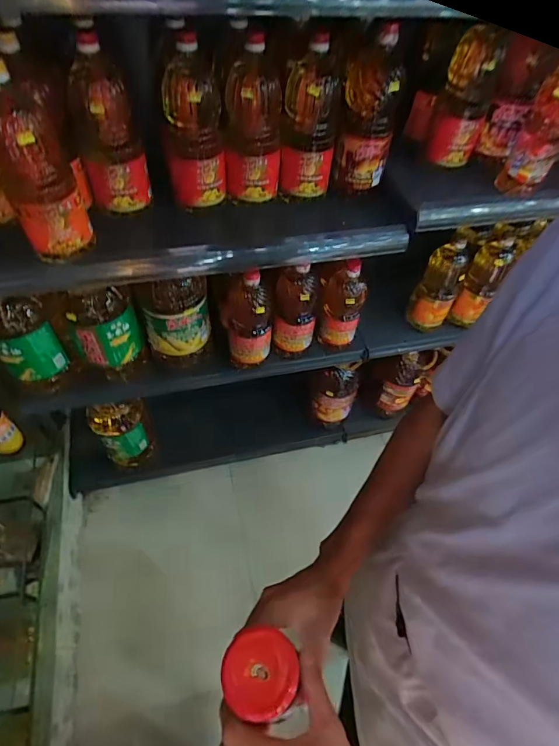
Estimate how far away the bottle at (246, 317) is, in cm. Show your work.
Opposite edges: (245, 271), (252, 366)
True size ≈ 22.3 cm
Size in pixels = √((252 − 245)² + (366 − 271)²) = 95 px
Focal length ≈ 420 px
Depth = focal length × true size ÷ size in pixels = 420 × 22.3 ÷ 95 = 98.6 cm
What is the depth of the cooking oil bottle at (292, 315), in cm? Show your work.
Opposite edges: (296, 265), (293, 356)
True size ≈ 21.6 cm
Size in pixels = √((296 − 293)² + (356 − 265)²) = 91 px
Depth = focal length × true size ÷ size in pixels = 420 × 21.6 ÷ 91 = 99.7 cm
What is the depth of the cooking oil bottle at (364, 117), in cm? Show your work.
Opposite edges: (388, 21), (350, 193)
True size ≈ 31.4 cm
Size in pixels = √((388 − 350)² + (193 − 21)²) = 176 px
Depth = focal length × true size ÷ size in pixels = 420 × 31.4 ÷ 176 = 74.9 cm
